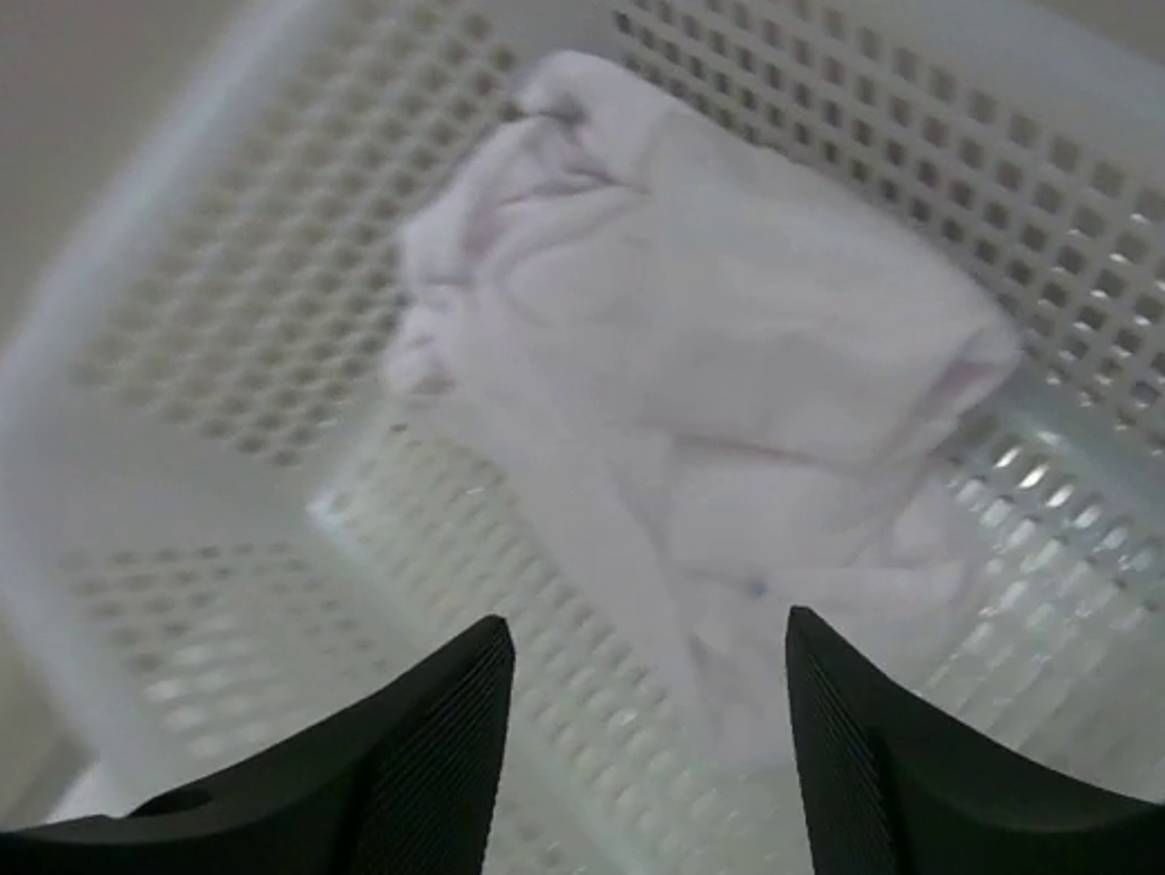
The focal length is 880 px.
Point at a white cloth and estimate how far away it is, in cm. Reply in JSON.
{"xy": [708, 360], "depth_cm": 21.8}
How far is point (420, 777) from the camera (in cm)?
10.1
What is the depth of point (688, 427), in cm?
23.2
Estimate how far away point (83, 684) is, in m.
0.220
